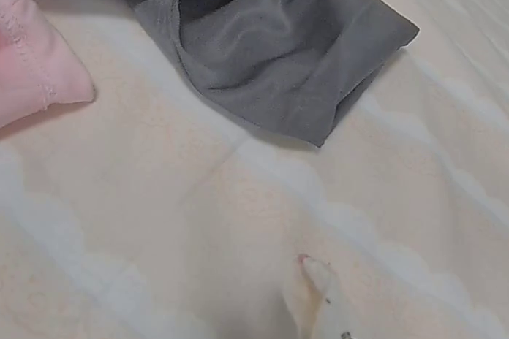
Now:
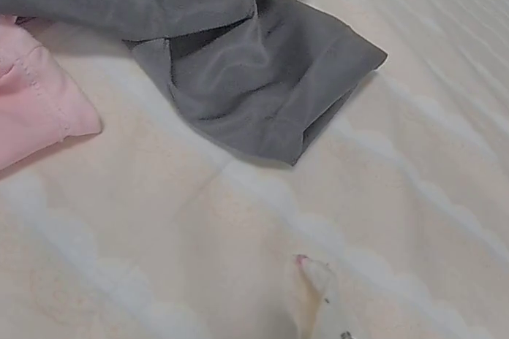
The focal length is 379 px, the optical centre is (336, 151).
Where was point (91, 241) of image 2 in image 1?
[77, 231]
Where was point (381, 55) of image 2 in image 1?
[412, 29]
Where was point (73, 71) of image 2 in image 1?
[64, 29]
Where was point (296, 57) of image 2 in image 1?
[323, 24]
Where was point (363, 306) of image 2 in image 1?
[399, 311]
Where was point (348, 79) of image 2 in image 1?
[380, 51]
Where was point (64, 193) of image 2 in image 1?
[46, 172]
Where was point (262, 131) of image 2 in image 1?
[287, 104]
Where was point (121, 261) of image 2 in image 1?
[112, 256]
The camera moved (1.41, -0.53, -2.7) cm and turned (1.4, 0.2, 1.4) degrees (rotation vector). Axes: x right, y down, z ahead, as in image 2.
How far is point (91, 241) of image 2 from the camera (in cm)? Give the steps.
In image 1: (77, 231)
Lens distortion: too large to triangulate
Estimated depth ~ 13.0 cm
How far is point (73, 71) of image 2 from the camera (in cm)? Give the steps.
In image 1: (64, 29)
Lens distortion: too large to triangulate
Estimated depth ~ 16.2 cm
